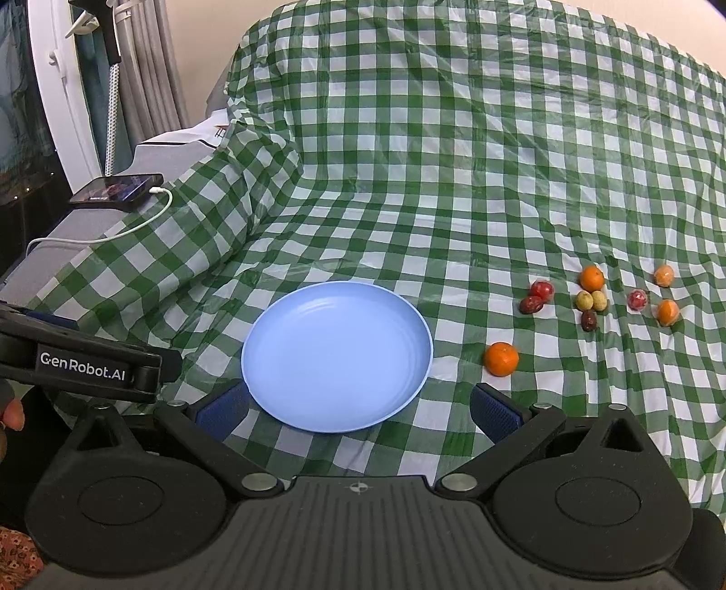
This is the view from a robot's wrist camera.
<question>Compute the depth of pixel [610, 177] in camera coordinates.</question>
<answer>47.5cm</answer>
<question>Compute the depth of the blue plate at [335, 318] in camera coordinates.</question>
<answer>40.2cm</answer>
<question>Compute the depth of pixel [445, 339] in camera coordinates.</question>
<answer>37.8cm</answer>
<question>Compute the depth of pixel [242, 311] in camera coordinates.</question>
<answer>41.6cm</answer>
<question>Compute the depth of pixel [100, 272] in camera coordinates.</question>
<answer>29.7cm</answer>
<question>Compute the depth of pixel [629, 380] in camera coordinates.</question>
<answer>30.2cm</answer>
